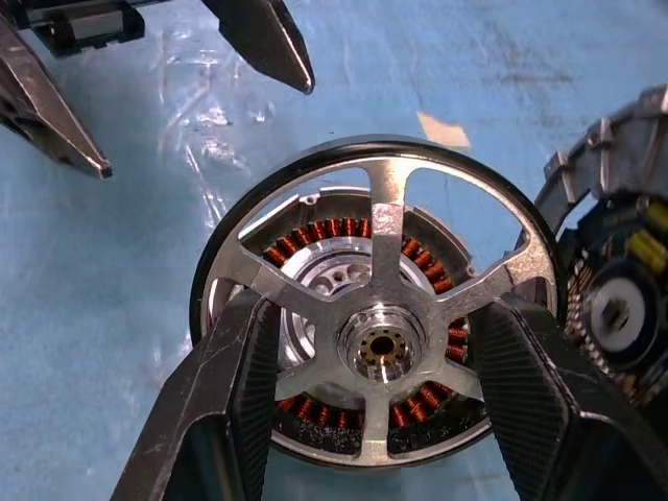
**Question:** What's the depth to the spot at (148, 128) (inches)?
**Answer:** roughly 8.0 inches

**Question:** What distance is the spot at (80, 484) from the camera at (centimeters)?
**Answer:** roughly 13.1 centimeters

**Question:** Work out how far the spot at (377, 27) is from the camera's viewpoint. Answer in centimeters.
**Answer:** roughly 27.7 centimeters

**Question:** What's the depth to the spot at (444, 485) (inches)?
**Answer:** roughly 5.6 inches

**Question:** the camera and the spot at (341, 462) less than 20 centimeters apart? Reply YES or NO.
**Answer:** YES

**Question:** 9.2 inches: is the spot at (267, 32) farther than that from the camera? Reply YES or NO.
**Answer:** NO

